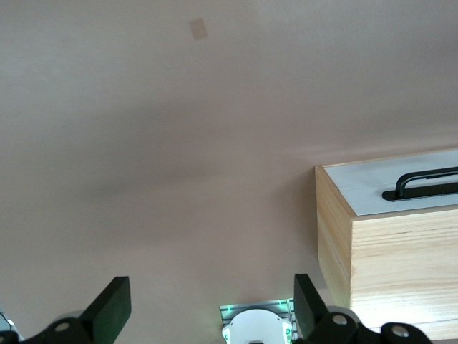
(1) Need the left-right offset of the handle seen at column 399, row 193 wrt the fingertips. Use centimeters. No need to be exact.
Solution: 25 cm right, roughly.
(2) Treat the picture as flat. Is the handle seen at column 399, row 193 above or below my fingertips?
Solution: In the picture, the handle seen at column 399, row 193 is above the fingertips.
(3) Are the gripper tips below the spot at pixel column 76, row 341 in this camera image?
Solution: No.
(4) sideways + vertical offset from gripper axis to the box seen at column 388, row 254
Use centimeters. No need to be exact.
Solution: You'd move 23 cm right and 7 cm down.
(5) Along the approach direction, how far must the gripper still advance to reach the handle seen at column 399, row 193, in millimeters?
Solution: 239 mm forward.
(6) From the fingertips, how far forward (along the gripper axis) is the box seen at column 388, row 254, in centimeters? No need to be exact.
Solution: About 22 cm, forward only.
